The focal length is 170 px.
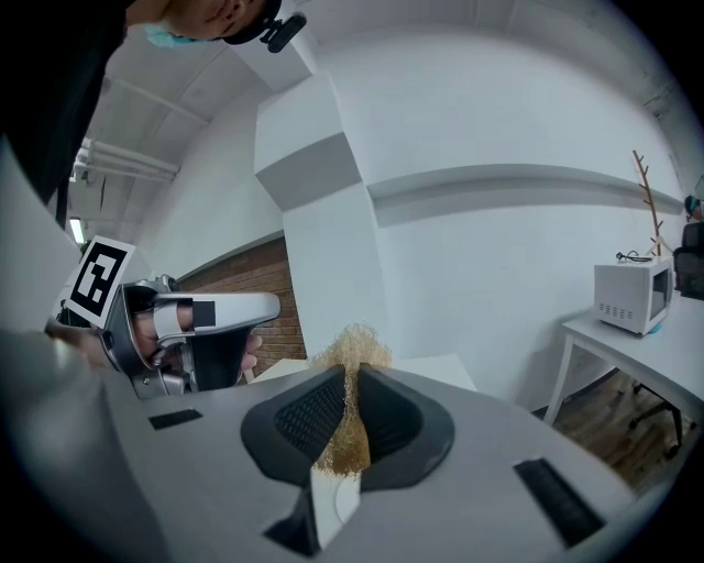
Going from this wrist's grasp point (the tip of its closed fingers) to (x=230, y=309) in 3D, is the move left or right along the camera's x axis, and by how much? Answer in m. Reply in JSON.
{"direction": "left", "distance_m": 0.081}

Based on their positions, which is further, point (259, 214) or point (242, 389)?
point (259, 214)

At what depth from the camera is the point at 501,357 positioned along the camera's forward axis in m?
0.607

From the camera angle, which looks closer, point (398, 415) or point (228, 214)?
point (398, 415)

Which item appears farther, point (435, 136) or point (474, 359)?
point (474, 359)

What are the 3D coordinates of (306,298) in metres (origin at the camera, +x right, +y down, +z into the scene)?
(-0.196, 0.076, 0.680)

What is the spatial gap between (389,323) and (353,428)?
520 millimetres

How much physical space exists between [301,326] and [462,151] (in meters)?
0.983

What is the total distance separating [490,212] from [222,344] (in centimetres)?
94.1

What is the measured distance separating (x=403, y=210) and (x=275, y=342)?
1060 mm

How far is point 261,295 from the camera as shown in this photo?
0.124 metres

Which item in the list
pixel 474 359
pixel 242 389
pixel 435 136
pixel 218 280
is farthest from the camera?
pixel 218 280

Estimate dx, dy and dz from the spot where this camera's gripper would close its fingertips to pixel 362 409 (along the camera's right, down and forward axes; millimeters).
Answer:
(13, 33, -13)

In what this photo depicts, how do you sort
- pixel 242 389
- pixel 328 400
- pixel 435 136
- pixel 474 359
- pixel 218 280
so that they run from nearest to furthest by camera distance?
1. pixel 242 389
2. pixel 328 400
3. pixel 435 136
4. pixel 474 359
5. pixel 218 280

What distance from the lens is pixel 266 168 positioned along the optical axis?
1.722 ft

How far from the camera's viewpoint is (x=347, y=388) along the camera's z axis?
3.94 inches

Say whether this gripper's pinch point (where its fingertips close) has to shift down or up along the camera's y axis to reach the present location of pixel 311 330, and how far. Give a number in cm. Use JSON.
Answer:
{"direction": "down", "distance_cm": 16.1}

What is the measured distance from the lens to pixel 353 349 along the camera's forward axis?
10.9 centimetres

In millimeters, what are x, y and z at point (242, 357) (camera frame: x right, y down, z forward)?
(-99, 70, 125)

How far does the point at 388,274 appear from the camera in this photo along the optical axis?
687 millimetres

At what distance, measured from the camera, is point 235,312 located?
105 millimetres

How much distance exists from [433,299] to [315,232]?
58.5 cm

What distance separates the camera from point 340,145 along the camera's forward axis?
0.473 metres

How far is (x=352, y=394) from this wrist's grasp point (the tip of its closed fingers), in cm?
2.6

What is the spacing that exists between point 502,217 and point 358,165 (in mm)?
672

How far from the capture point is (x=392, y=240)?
72.9 centimetres

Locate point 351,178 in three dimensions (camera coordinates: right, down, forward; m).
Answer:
(-0.006, -0.385, 0.569)
